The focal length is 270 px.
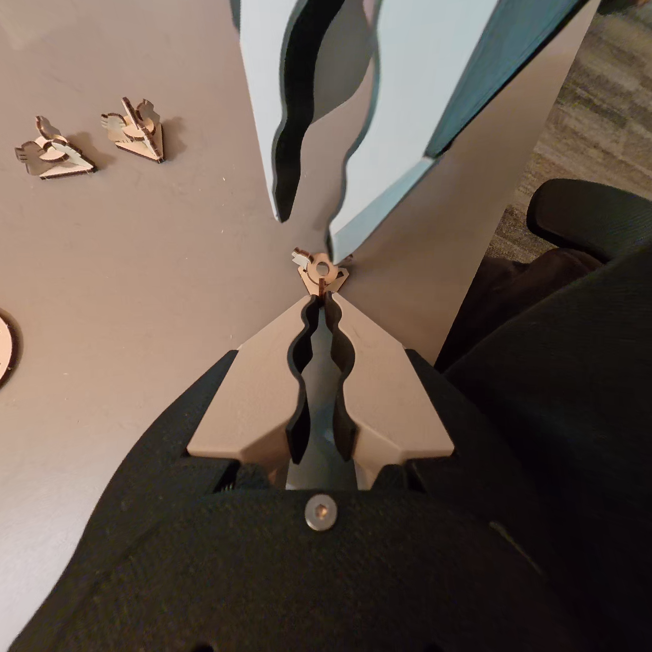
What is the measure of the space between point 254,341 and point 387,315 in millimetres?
88

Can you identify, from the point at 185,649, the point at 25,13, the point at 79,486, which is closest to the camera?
the point at 185,649

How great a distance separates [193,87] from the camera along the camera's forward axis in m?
0.185

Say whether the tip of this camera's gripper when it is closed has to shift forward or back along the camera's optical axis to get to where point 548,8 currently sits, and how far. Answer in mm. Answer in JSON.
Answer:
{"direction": "back", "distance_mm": 103}

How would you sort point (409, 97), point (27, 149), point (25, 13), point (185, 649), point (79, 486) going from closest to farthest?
point (185, 649) < point (409, 97) < point (79, 486) < point (27, 149) < point (25, 13)

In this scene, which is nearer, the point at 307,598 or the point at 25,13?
the point at 307,598

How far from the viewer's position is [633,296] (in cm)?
8.7

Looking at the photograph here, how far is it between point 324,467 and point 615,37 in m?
2.649

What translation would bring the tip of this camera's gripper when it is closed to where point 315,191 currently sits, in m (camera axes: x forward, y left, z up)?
(0.024, 0.006, 0.073)

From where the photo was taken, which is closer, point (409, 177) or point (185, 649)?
point (185, 649)

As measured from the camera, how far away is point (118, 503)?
0.179 feet

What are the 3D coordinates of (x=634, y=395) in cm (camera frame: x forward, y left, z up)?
(8.9, -10.0, -2.2)

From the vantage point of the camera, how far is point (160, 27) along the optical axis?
19.4cm

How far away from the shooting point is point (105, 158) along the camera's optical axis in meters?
0.164

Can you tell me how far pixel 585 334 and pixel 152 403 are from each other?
0.608ft

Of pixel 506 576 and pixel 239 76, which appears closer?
pixel 506 576

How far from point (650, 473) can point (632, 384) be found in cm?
2.7

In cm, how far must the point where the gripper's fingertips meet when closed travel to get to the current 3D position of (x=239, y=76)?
17.7

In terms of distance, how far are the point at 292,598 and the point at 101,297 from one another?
16.2cm

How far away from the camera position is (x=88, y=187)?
15.8 cm

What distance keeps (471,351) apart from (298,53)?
15.2 centimetres

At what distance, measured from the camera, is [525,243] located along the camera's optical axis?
102.9 centimetres

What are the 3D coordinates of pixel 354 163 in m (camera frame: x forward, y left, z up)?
(0.087, -0.009, 0.052)

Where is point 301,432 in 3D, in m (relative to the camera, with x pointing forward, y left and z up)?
(0.071, 0.006, -0.028)

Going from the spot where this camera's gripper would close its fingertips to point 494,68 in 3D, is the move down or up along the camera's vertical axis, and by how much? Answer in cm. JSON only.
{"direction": "up", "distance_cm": 4.0}

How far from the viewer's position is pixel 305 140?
18.5 cm

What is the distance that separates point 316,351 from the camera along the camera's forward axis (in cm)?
15.1
